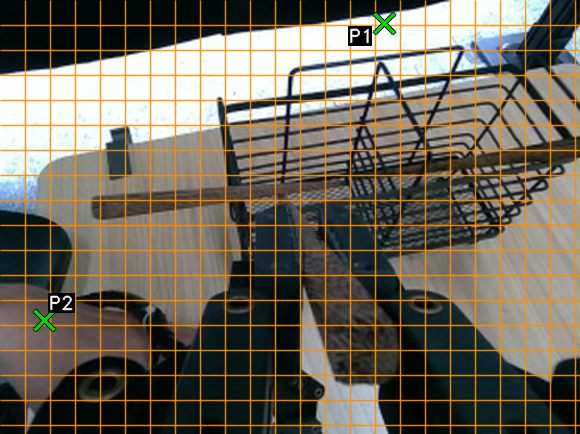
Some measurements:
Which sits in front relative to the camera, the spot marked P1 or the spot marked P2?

the spot marked P2

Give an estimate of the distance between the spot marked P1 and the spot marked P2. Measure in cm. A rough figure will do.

158 centimeters

